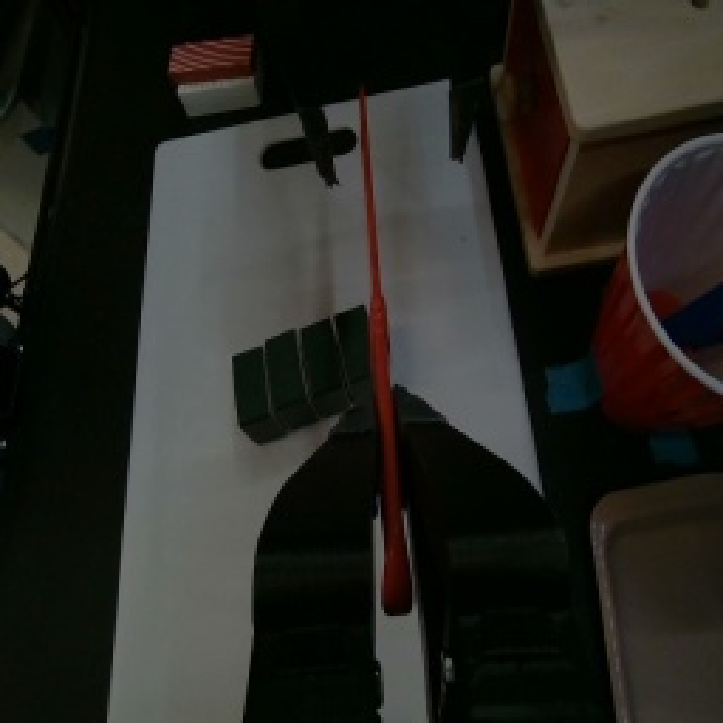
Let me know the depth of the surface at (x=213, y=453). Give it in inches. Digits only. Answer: 12.0
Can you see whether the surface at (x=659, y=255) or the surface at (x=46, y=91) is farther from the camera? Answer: surface at (x=46, y=91)
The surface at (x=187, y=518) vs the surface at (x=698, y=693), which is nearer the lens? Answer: surface at (x=698, y=693)
